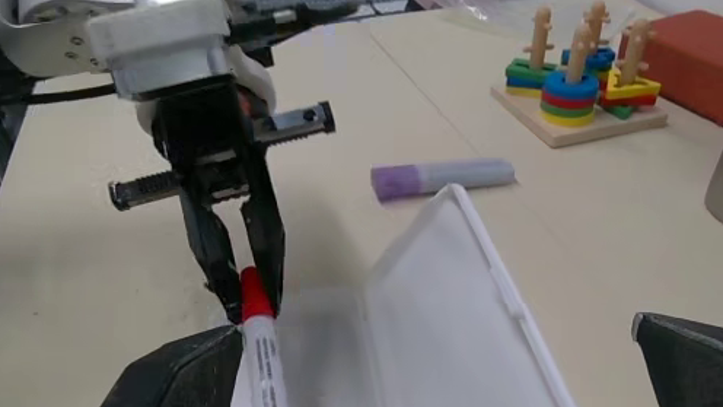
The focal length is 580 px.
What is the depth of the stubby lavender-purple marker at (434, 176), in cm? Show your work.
Physical size ~ 11.7 cm
Edge pixels: (372, 186), (510, 166)
Apparent size = sqrt((510 - 372)**2 + (186 - 166)**2) = 139 px
Depth = focal length * physical size / apparent size = 580 * 11.7 / 139 = 48.8 cm
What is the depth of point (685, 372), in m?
0.086
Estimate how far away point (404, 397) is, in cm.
28.8
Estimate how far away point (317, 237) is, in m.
0.413
